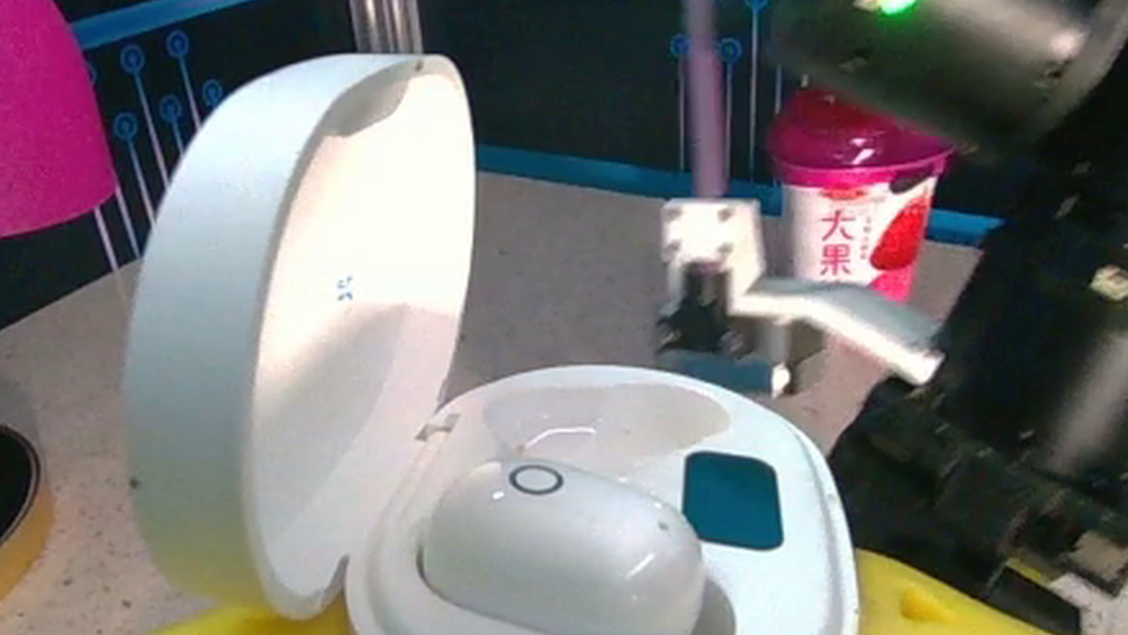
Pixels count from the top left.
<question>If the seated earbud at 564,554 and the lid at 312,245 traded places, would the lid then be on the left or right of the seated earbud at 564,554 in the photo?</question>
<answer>right</answer>
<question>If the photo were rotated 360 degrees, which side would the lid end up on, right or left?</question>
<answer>left</answer>
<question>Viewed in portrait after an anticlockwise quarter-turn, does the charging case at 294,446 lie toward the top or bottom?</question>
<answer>bottom</answer>
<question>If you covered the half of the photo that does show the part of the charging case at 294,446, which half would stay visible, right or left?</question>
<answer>right</answer>
